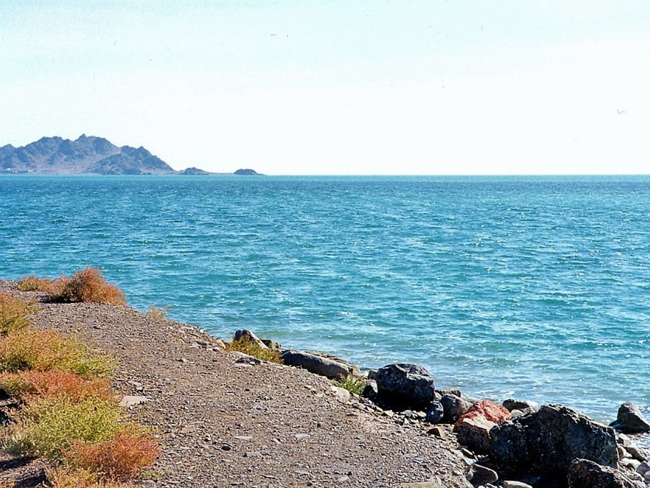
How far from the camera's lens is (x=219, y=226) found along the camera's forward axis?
55910mm

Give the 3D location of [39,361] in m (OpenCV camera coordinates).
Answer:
(-4.12, 1.70, 10.03)

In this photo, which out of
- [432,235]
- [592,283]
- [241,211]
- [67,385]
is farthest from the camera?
[241,211]

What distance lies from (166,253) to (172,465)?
100 ft

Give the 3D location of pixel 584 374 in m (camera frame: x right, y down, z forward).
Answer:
(6.38, 3.20, 17.11)

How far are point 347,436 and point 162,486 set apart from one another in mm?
2969

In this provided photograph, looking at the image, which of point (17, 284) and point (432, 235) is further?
point (432, 235)

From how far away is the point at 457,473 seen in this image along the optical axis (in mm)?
8773

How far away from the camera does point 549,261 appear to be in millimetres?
37558

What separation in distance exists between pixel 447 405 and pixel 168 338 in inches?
224

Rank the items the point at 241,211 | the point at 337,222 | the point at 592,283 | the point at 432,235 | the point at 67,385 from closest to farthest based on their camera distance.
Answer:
the point at 67,385 < the point at 592,283 < the point at 432,235 < the point at 337,222 < the point at 241,211

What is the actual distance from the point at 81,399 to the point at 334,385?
17.5 feet

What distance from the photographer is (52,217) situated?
61260mm

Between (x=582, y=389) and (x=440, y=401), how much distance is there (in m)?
4.83

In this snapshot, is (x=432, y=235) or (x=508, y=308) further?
(x=432, y=235)

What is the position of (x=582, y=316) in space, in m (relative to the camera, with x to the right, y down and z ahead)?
(8.72, 2.46, 23.54)

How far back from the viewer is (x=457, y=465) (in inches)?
359

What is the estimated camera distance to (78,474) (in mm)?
6888

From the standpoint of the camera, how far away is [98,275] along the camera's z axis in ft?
58.9

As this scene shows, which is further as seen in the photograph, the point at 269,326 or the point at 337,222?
the point at 337,222

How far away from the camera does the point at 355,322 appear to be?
72.0 ft

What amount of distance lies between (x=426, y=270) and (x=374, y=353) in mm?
15544

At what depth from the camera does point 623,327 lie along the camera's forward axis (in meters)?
22.0
